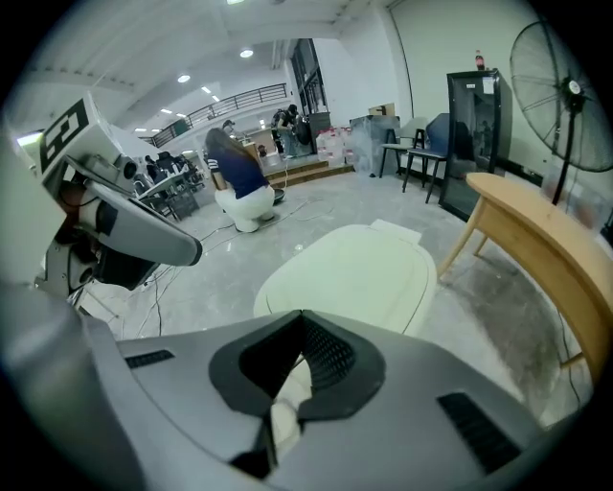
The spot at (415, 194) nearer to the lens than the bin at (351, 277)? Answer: no
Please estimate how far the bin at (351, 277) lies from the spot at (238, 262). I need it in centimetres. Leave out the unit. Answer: 89.1
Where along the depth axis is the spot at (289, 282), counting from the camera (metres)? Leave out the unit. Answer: 0.196
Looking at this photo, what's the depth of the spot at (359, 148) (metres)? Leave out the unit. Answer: 1.776
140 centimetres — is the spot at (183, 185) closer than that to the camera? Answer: no
